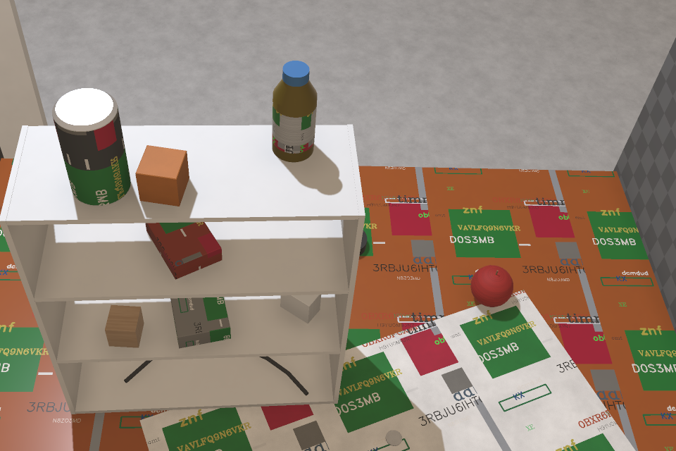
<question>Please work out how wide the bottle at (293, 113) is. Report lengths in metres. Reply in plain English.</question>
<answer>Around 0.049 m across.</answer>
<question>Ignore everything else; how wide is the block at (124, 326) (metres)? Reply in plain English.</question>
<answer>Best guess: 0.049 m.</answer>
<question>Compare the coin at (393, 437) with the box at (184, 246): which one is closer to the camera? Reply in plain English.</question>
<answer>The box is nearer.</answer>
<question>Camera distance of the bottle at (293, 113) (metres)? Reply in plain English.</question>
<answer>Around 0.926 m.</answer>
